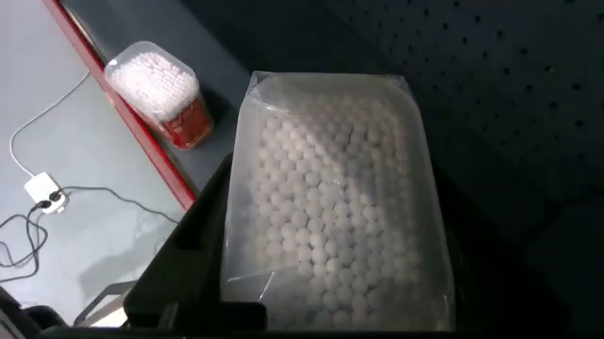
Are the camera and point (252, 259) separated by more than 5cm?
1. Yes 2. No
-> 1
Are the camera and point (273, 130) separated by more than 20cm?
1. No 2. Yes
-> 1
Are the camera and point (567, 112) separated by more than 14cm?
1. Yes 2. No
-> 1
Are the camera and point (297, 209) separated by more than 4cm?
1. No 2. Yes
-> 2
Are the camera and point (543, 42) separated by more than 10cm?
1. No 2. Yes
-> 2
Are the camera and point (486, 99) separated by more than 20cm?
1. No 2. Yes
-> 2
